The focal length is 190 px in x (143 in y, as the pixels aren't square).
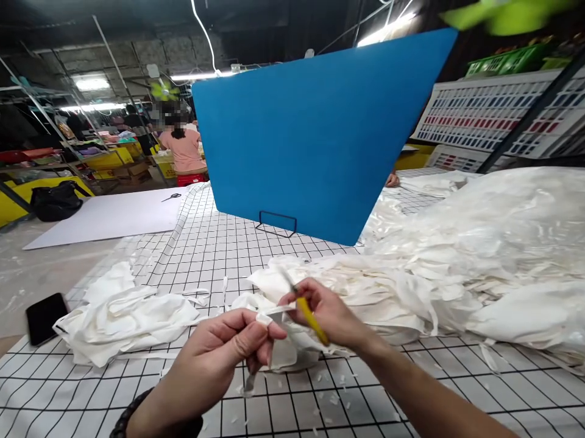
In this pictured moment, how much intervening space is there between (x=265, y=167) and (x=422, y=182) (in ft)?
2.719

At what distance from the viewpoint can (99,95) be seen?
4.146 m

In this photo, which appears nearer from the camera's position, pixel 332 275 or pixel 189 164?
pixel 332 275

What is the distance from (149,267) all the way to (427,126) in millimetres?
2041

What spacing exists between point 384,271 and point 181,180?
2.290 metres

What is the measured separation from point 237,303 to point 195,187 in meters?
0.928

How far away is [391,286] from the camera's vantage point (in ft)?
1.581

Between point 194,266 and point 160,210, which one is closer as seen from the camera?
point 194,266

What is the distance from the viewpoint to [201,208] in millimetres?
856

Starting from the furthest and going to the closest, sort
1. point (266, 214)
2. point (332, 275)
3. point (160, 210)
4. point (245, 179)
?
point (160, 210) → point (266, 214) → point (245, 179) → point (332, 275)

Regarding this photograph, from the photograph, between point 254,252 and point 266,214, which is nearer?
point 254,252

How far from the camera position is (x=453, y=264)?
564 mm

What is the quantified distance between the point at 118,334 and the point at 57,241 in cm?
68.1

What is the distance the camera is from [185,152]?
184.4cm

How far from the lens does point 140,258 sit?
1.785 feet

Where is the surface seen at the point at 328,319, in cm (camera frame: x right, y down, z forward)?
(4.3, 17.2, 26.2)

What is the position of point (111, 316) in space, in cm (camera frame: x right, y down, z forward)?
(-40.5, 29.7, 34.5)

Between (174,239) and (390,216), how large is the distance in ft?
2.617

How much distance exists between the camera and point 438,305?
0.445 m

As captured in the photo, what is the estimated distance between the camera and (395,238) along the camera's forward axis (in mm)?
641

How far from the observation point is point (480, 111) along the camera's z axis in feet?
4.290

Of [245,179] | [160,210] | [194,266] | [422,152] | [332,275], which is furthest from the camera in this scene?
[422,152]

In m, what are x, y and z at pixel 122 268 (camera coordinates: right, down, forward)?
(-0.538, 0.212, 0.499)
